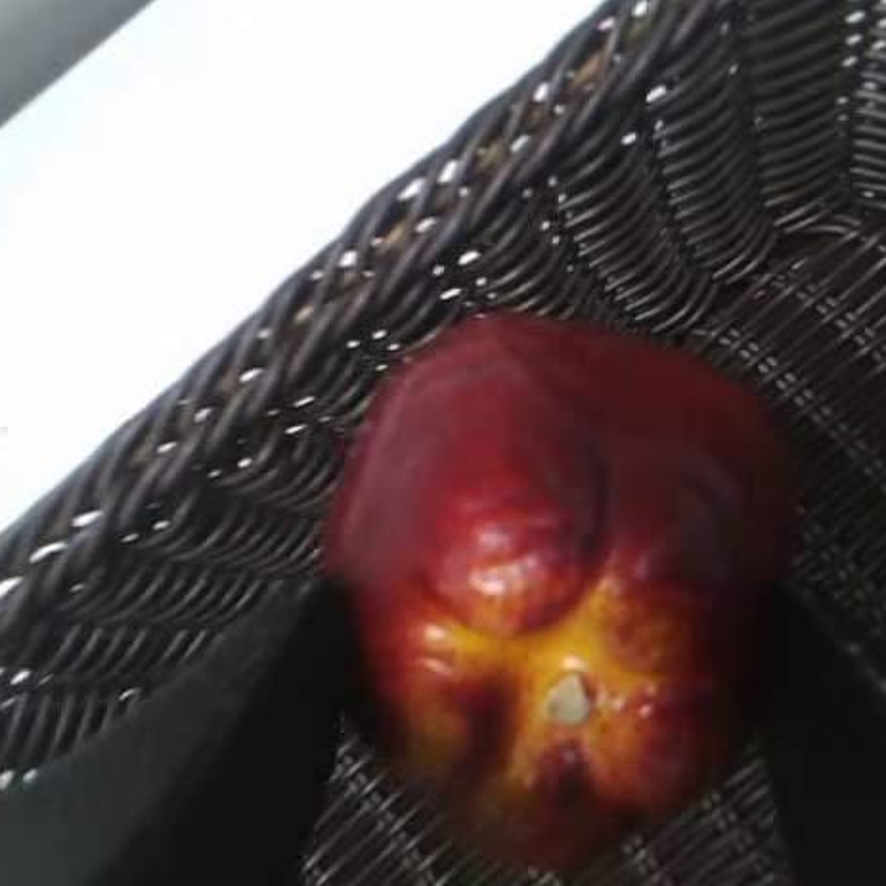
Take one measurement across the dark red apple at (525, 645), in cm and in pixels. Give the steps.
Physical span ≈ 6.6 cm
Opposite edges: (471, 826), (619, 335)
Apparent span = sqrt((619 - 471)^2 + (826 - 335)^2) = 513 px
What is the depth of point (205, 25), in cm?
27.5
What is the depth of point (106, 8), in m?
0.315
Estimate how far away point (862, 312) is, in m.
0.208
